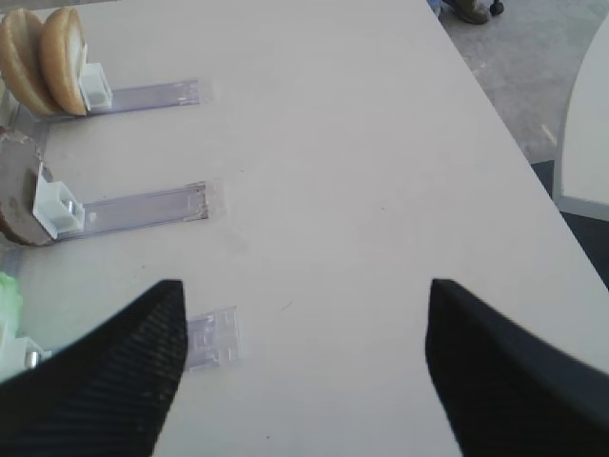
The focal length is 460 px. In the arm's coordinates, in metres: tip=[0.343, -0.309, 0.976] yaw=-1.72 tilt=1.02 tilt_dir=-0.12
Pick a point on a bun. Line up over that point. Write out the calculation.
Bun: pixel (62, 56)
Spot straight below the gripper: (315, 451)
Gap right in the picture ≈ -0.217 m
Gap up in the picture ≈ 0.299 m
Picture right, in the arm's axes = (cos(yaw), sin(yaw)) = (cos(-1.72), sin(-1.72)) = (-0.149, -0.989)
Picture up, in the arm's axes = (-sin(yaw), cos(yaw)) = (0.989, -0.149)
Move = gap right · picture right + gap up · picture up = -0.217 · (-0.149, -0.989) + 0.299 · (0.989, -0.149) = (0.328, 0.170) m
Target = tip + move = (0.343, -0.309) + (0.328, 0.170) = (0.671, -0.139) m
Distance to move = √(0.328² + 0.170²) = 0.369 m
Lined up before moving (within 0.02 m)? 0.369 ≥ 0.02, so no
